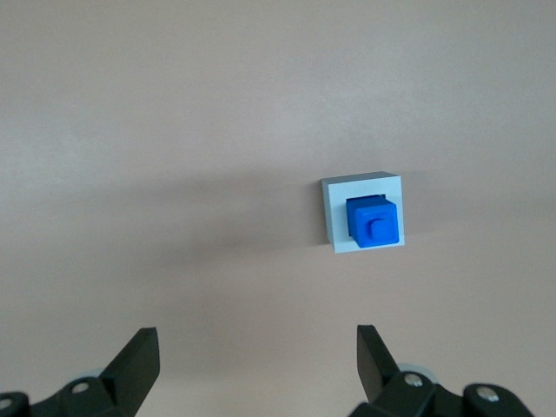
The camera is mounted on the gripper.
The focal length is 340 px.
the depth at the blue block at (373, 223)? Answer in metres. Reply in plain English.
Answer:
0.360 m from the camera.
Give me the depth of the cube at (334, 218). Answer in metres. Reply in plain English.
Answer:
I'd estimate 0.427 m.
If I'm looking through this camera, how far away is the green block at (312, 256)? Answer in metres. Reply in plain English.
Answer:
I don't see a green block.
